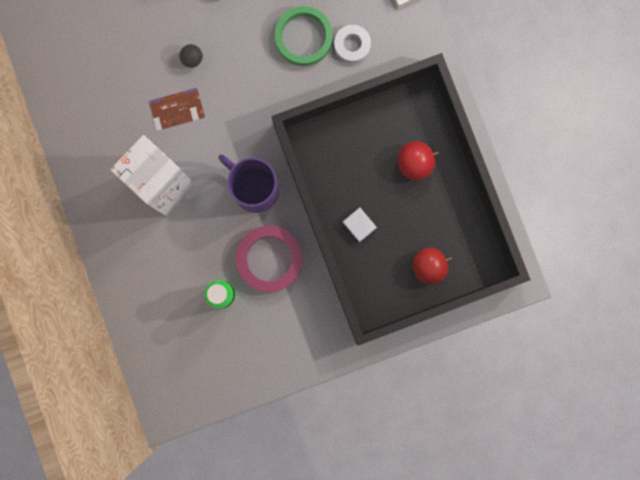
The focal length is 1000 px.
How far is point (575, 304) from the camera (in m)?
2.439
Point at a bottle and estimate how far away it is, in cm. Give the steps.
Location: (220, 294)
Opposite edges: (220, 280), (220, 307)
Apparent size = 307 - 280 = 27 px
True size ~ 4.3 cm
Distance from the camera = focal length * true size / apparent size = 1000 * 4.3 / 27 = 159.3 cm
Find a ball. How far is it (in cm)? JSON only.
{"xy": [191, 56], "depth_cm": 167.8}
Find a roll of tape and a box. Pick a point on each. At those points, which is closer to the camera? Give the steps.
Roll of tape: pixel (349, 33), depth ~ 170.3 cm
Box: pixel (153, 176), depth ~ 149.5 cm
Compare the depths: 149.5 < 170.3
Closer to the camera: box
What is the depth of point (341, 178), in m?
1.703
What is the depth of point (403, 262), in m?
1.694
